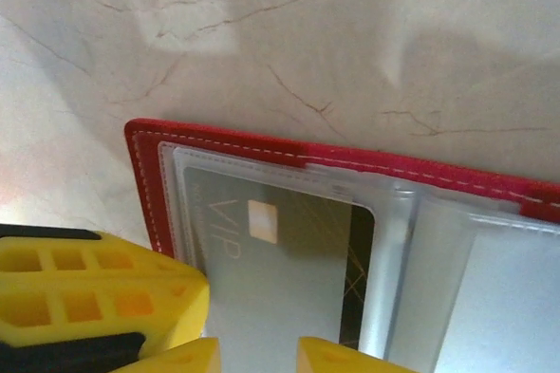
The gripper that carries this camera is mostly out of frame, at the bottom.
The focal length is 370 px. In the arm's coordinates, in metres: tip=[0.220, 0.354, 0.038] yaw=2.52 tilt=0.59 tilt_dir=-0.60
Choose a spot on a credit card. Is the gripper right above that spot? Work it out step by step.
Credit card: pixel (275, 271)
Spot straight below the gripper: (289, 318)
Error right in the image ≈ -0.004 m
Error up in the image ≈ 0.014 m
Image right, in the arm's axes = (cos(yaw), sin(yaw)) = (cos(2.52), sin(2.52)) = (-0.813, 0.582)
Image up, in the arm's axes = (-sin(yaw), cos(yaw)) = (-0.582, -0.813)
Move = error right × image right + error up × image up = -0.004 × (-0.813, 0.582) + 0.014 × (-0.582, -0.813) = (-0.005, -0.014) m
New position = tip + move = (0.220, 0.354) + (-0.005, -0.014) = (0.215, 0.340) m
Length of the move = √((-0.005)² + (-0.014)²) = 0.015 m
Lined up (within 0.02 m)? 0.015 < 0.02, so yes
